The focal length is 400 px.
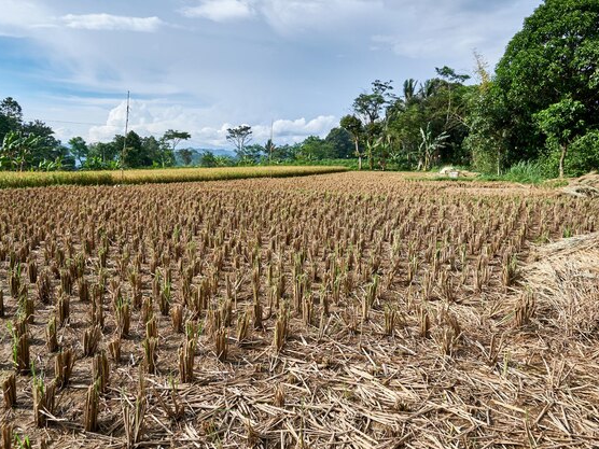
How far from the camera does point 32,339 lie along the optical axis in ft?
10.0

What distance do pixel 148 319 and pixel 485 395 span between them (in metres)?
2.59

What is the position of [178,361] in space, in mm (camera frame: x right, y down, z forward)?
(-852, 961, 2800)

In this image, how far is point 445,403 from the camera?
240 centimetres

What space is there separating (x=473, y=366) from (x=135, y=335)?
8.49 feet

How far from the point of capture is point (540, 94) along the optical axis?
59.9 ft

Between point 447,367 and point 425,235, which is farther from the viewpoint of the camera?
point 425,235

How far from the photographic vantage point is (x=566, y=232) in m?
6.76

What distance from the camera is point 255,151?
256 ft

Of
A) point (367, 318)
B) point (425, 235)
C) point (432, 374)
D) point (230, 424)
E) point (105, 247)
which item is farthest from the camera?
point (425, 235)

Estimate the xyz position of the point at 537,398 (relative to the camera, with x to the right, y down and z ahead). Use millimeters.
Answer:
(1450, 1066, 2446)

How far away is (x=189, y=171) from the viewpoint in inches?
941

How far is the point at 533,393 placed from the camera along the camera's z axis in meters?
2.49

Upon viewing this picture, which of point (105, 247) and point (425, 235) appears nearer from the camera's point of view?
point (105, 247)

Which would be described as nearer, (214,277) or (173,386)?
(173,386)

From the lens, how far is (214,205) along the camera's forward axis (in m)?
9.95

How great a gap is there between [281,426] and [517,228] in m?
7.20

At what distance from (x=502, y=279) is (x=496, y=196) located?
8830 mm

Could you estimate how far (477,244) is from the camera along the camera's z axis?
623 cm

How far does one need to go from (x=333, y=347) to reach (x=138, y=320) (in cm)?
174

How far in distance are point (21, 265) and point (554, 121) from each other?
18.0 meters

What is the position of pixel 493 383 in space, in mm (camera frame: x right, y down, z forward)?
(1263, 1036, 2601)

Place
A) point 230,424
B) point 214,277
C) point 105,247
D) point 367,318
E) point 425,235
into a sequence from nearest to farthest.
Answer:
point 230,424, point 367,318, point 214,277, point 105,247, point 425,235
